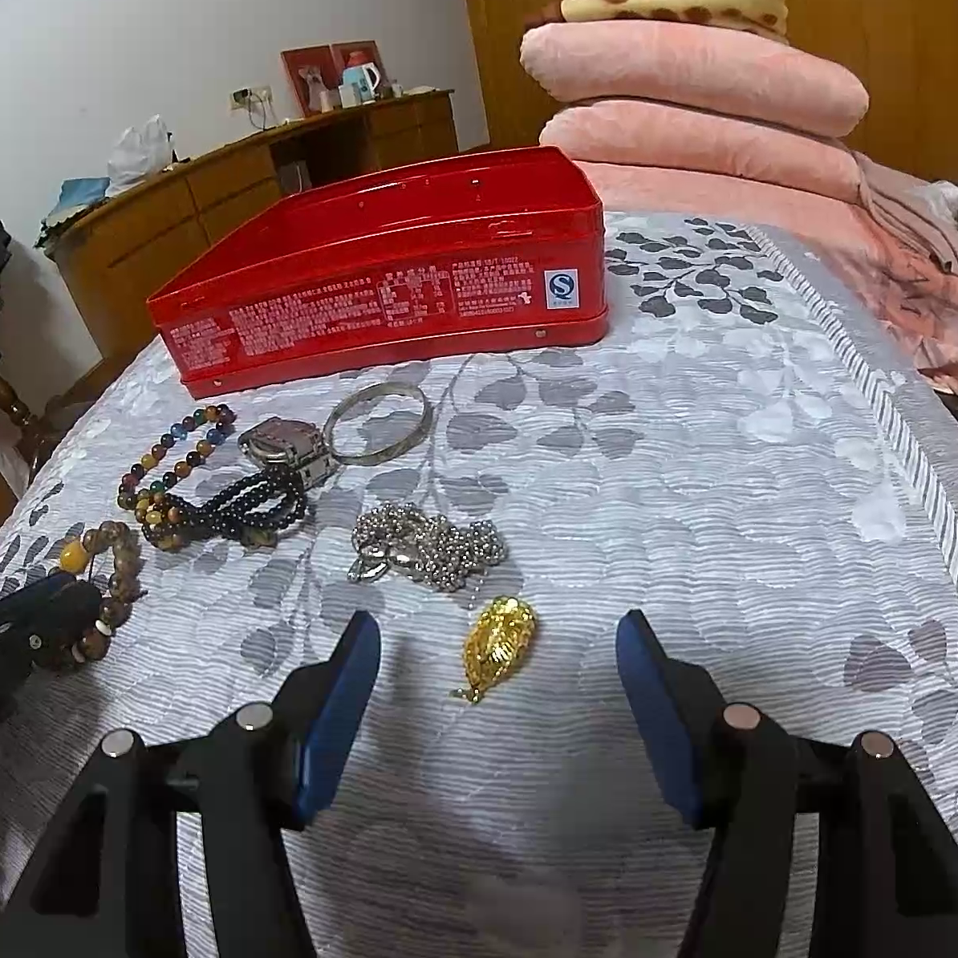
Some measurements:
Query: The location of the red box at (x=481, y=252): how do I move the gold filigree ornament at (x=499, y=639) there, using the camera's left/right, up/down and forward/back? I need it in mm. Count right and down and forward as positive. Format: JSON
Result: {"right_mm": -8, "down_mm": -142, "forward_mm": 67}
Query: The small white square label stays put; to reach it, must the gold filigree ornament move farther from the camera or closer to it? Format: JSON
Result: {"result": "farther"}
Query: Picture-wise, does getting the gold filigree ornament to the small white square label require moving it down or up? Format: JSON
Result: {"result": "up"}
